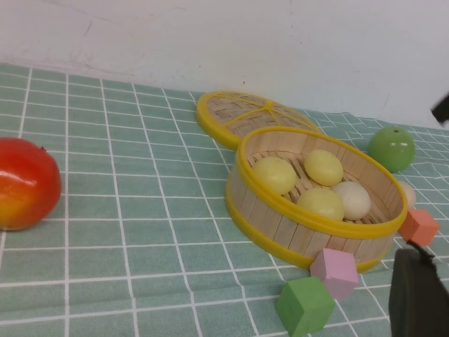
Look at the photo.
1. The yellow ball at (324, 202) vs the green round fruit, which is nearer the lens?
yellow ball
